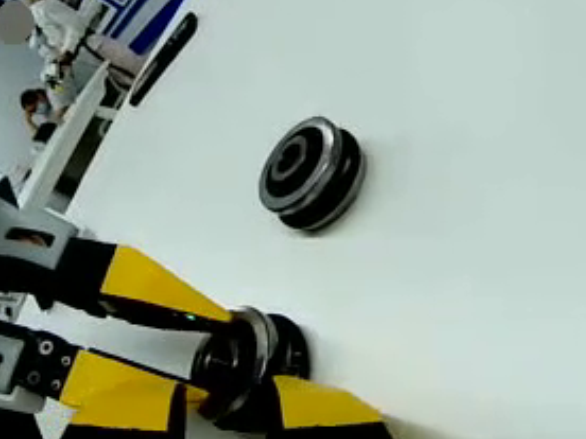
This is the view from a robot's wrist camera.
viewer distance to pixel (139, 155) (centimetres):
44.9
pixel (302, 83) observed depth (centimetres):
23.9
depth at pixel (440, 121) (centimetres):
14.7
